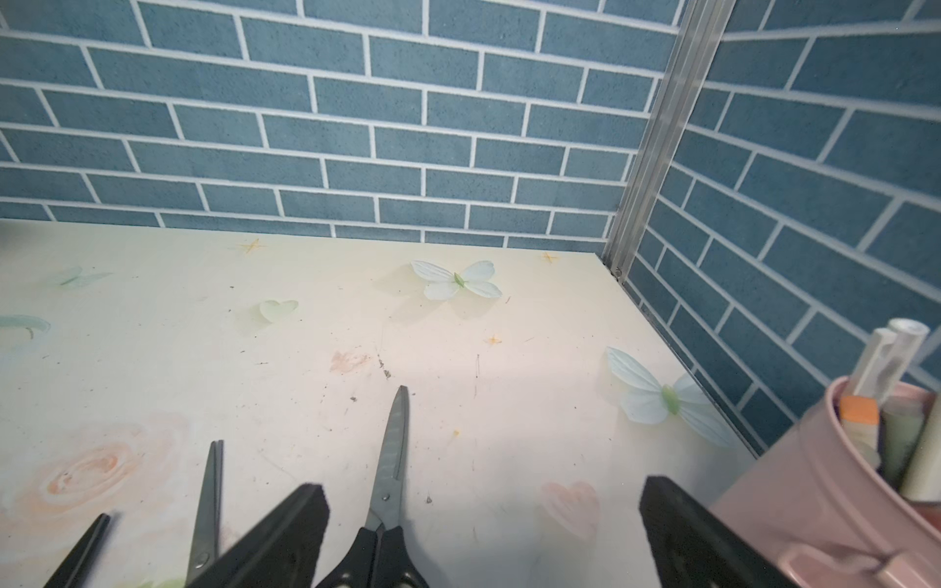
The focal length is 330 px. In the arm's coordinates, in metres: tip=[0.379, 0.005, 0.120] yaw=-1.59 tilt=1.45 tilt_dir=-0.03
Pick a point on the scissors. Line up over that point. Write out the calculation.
Scissors: pixel (377, 564)
Going straight down, the gripper lands: below the picture
Offset right in the picture ≈ -0.038 m
Offset up in the picture ≈ 0.018 m
Picture right, in the arm's axes = (cos(yaw), sin(yaw)) = (cos(-1.59), sin(-1.59)) = (-0.019, -1.000)
Picture up, in the arm's axes = (-sin(yaw), cos(yaw)) = (1.000, -0.019)
Move = offset right · picture right + offset up · picture up = -0.038 · (-0.019, -1.000) + 0.018 · (1.000, -0.019) = (0.019, 0.038) m
New position = tip + move = (0.379, 0.005) + (0.019, 0.038) = (0.398, 0.043) m
Distance to move = √(0.019² + 0.038²) = 0.042 m
Lined up before moving (within 0.02 m)? 0.042 ≥ 0.02, so no
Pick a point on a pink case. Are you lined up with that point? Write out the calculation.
Pink case: pixel (811, 507)
Going straight down, the gripper lands: below the picture
Offset right in the picture ≈ 0.135 m
Offset up in the picture ≈ 0.017 m
Picture right, in the arm's axes = (cos(yaw), sin(yaw)) = (cos(-1.59), sin(-1.59)) = (-0.019, -1.000)
Picture up, in the arm's axes = (-sin(yaw), cos(yaw)) = (1.000, -0.019)
Move = offset right · picture right + offset up · picture up = 0.135 · (-0.019, -1.000) + 0.017 · (1.000, -0.019) = (0.014, -0.135) m
New position = tip + move = (0.379, 0.005) + (0.014, -0.135) = (0.393, -0.130) m
Distance to move = √(0.014² + (-0.135)²) = 0.136 m
Lined up (within 0.02 m)? 0.136 ≥ 0.02, so no
